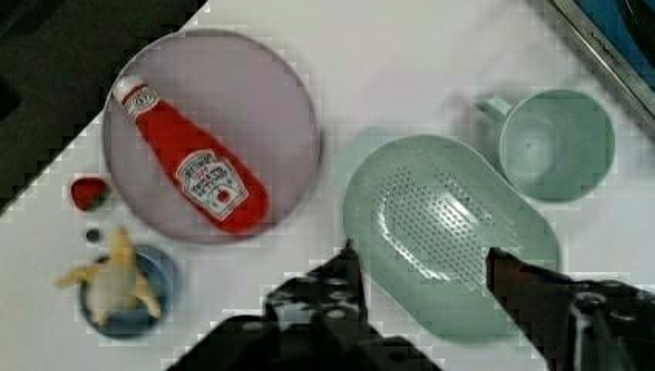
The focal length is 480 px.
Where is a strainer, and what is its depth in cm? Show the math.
Position in the image: (448, 232)
Opposite edges: (391, 297), (506, 183)
Span in the image = sqrt((506 - 391)**2 + (297 - 183)**2) = 162 px
Real span ~ 18.2 cm
Distance from the camera = focal length * real span / span in the image = 480 * 18.2 / 162 = 53.9 cm
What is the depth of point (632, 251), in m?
0.59
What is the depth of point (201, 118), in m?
0.58
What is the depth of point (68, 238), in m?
0.58
